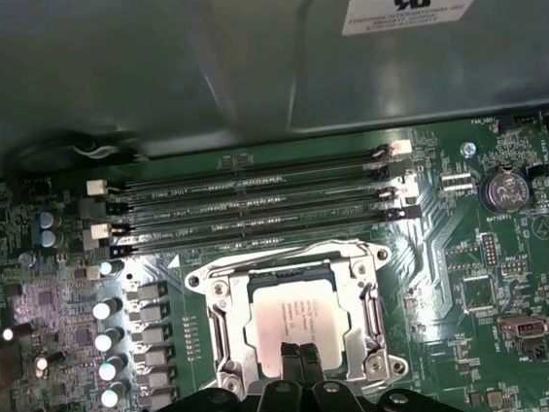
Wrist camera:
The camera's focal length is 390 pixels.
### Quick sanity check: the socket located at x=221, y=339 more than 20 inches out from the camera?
No.

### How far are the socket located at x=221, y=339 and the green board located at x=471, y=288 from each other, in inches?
Around 5.0 inches.

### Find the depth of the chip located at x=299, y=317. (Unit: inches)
Around 7.2 inches.

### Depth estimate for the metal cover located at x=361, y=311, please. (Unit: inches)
Around 7.2 inches.

